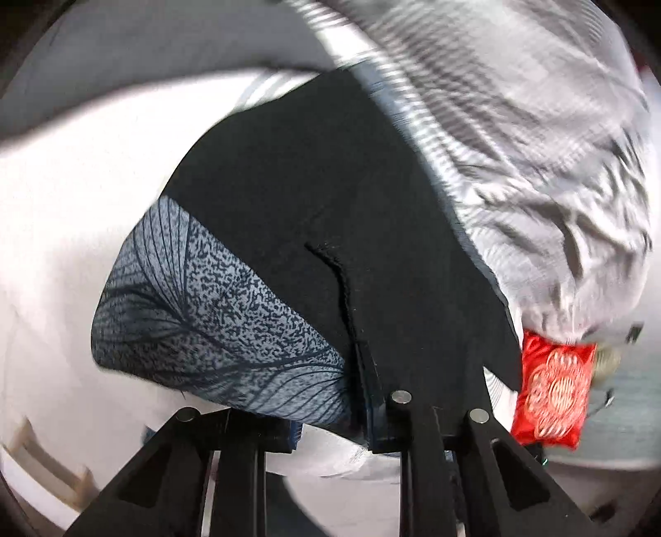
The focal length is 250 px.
Between the spot at (131, 187) and the spot at (367, 481), the more distant from the lens is the spot at (367, 481).
Out of the spot at (233, 179) and the spot at (517, 226), the one further from the camera is the spot at (517, 226).
The scene depth at the spot at (494, 355) is 379 millimeters.
From the lens, the spot at (181, 88) is about 107 millimeters away.
A straight line from the spot at (332, 199) to the spot at (131, 187) would be 121 millimeters long.
The camera is separated from the spot at (332, 199) by 154 millimeters.
A string stretched from the spot at (181, 88) to the spot at (517, 226) would measure 533 millimeters.
